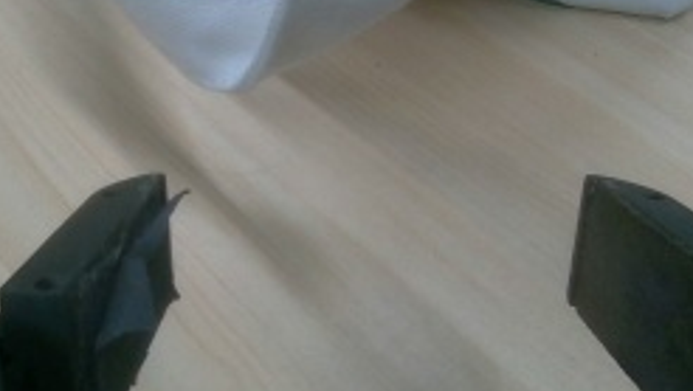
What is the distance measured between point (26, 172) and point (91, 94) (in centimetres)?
2.8

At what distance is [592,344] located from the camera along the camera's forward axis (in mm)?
138

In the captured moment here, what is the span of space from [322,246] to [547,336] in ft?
0.178

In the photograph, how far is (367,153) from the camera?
160 mm

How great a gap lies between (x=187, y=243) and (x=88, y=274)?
0.081m

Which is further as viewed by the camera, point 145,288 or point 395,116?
point 395,116

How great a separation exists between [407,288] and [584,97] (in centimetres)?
7.7

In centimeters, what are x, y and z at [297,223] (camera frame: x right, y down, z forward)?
(-1.2, 0.7, 15.0)

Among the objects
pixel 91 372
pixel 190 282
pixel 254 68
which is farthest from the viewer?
pixel 190 282

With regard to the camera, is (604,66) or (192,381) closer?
(192,381)

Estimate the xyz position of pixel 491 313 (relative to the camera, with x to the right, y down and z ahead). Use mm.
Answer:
(32, 26, 141)

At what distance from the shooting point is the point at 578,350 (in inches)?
5.41

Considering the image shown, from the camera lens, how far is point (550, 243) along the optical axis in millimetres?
149

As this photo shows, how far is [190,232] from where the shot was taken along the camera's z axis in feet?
0.485

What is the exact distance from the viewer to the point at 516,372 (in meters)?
0.135

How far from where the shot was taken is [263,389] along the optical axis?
0.429 feet

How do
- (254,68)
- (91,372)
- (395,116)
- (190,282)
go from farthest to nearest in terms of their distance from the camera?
(395,116), (190,282), (254,68), (91,372)

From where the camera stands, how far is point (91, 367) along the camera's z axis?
6.5cm

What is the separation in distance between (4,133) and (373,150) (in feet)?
0.327

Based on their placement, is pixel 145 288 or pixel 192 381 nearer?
pixel 145 288

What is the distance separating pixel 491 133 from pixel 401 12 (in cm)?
4.9

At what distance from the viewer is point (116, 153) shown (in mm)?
158

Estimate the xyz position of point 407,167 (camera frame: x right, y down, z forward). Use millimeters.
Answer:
(15, -7, 159)
